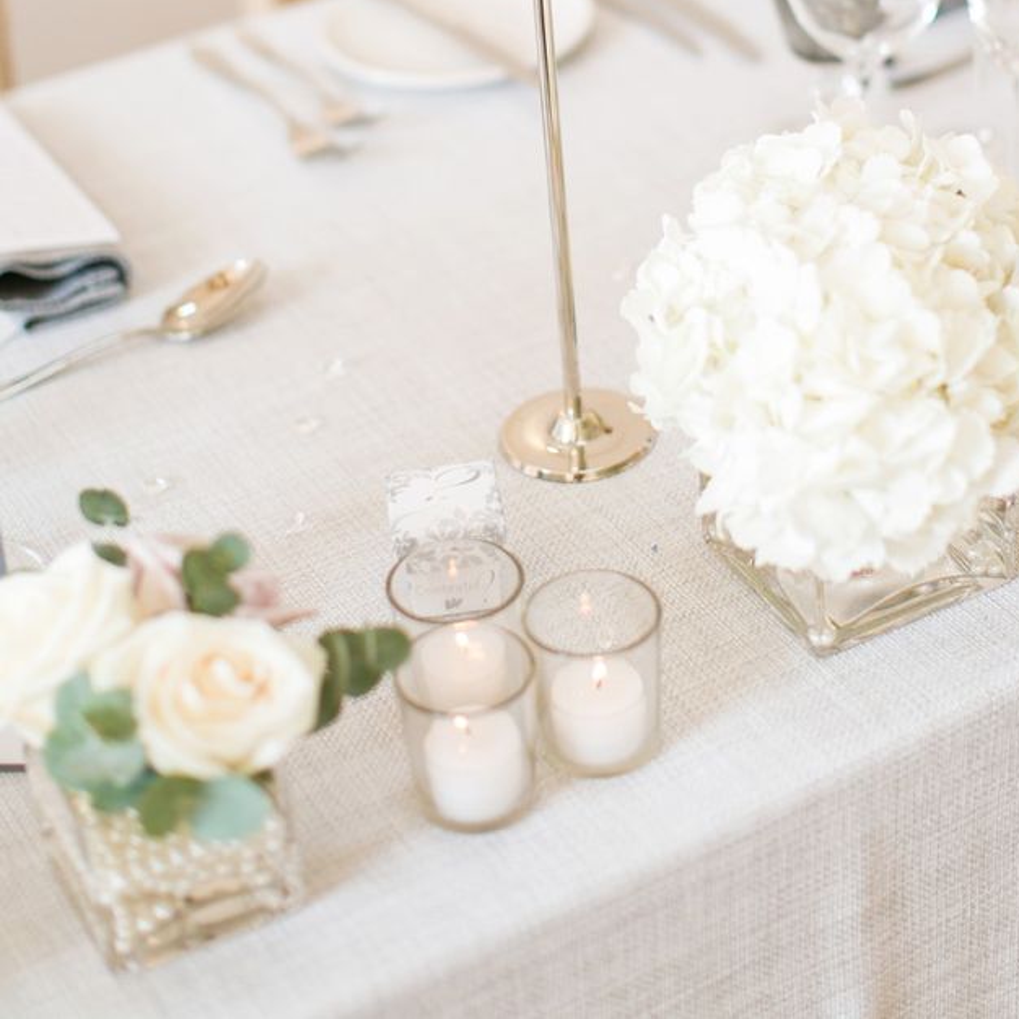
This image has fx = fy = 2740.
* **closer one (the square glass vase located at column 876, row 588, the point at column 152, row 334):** square glass vase located at column 876, row 588
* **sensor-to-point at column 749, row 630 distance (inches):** 47.0
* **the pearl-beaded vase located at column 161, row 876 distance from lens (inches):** 40.6
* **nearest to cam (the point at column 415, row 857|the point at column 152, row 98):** point at column 415, row 857
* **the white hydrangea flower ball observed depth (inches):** 42.3
